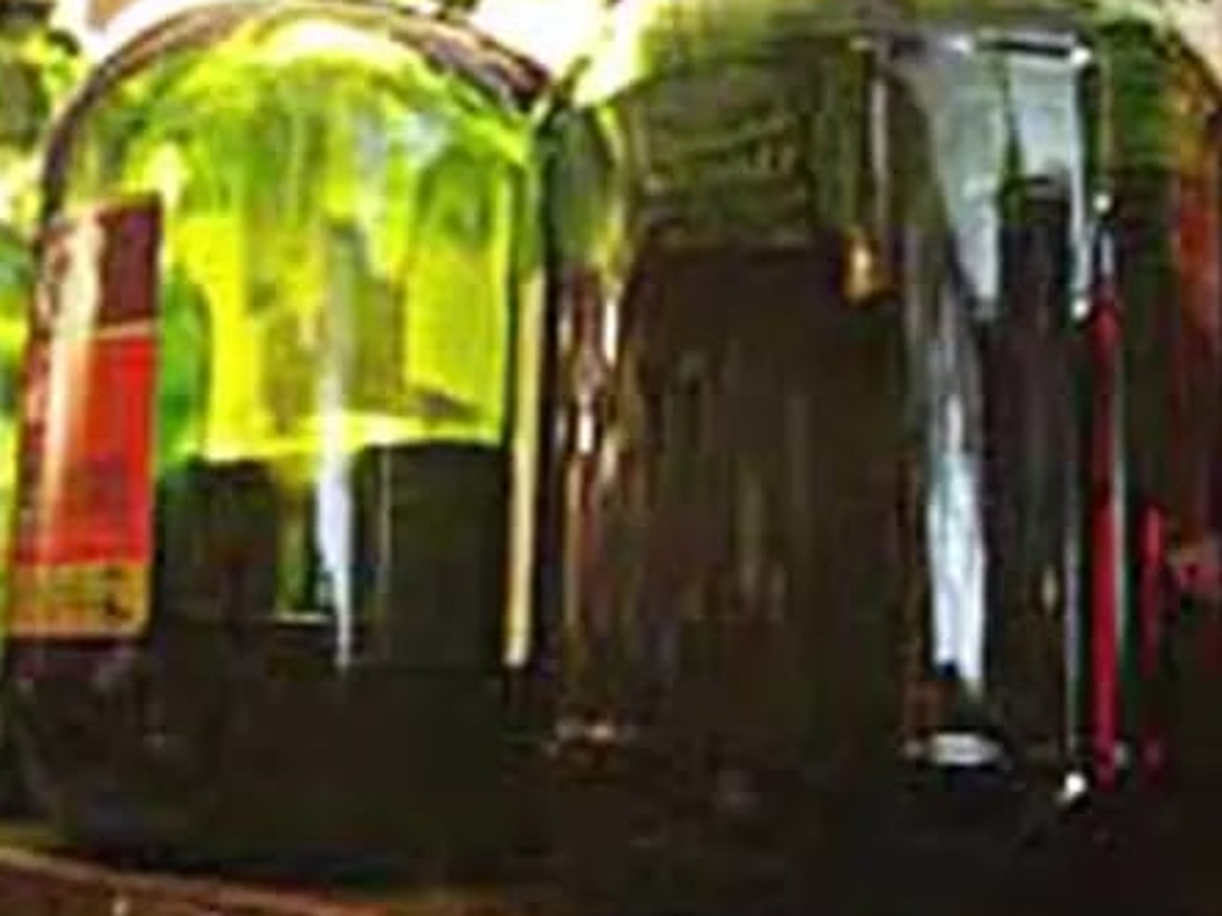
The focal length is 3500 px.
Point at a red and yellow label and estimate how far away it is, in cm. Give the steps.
Position in the image: (86, 431)
Opposite edges: (75, 635), (103, 211)
Size in the image = sqrt((103 - 75)^2 + (635 - 211)^2) = 425 px
True size ≈ 12.2 cm
Depth = focal length * true size / size in the image = 3500 * 12.2 / 425 = 100.5 cm
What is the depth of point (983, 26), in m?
0.85
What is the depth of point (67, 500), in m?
1.00
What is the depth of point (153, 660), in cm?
97.2
